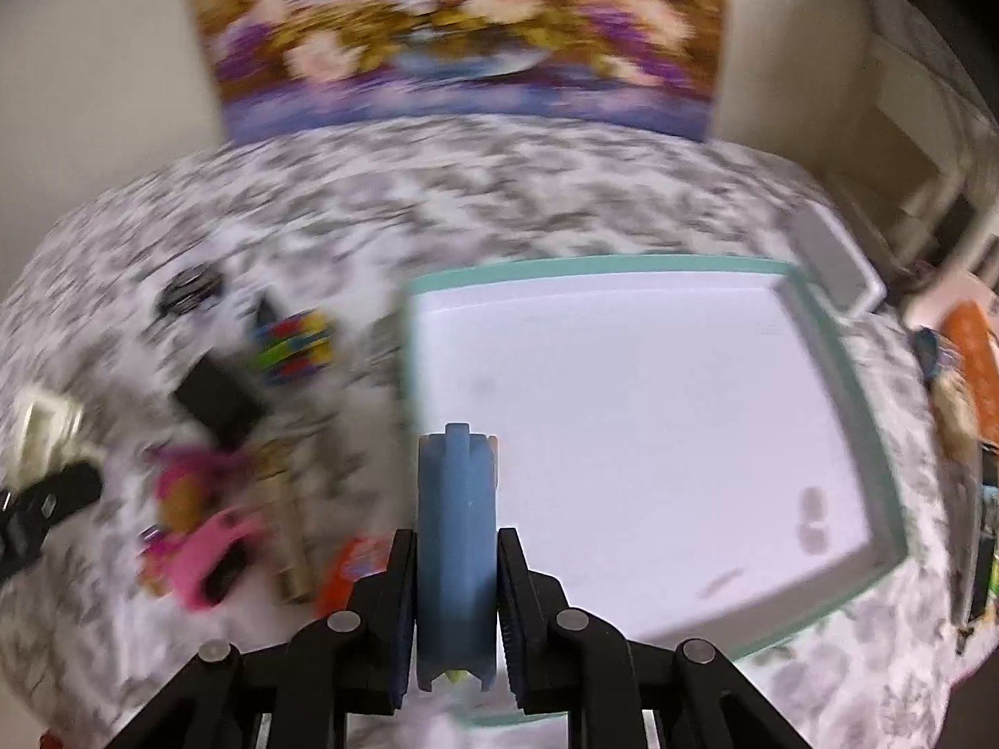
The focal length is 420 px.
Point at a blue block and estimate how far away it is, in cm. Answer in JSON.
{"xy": [456, 552], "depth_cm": 9.3}
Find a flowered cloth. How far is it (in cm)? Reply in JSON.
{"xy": [522, 181], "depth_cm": 30.4}
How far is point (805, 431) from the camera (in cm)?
20.0
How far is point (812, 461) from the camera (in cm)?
19.2
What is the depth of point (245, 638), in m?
0.18
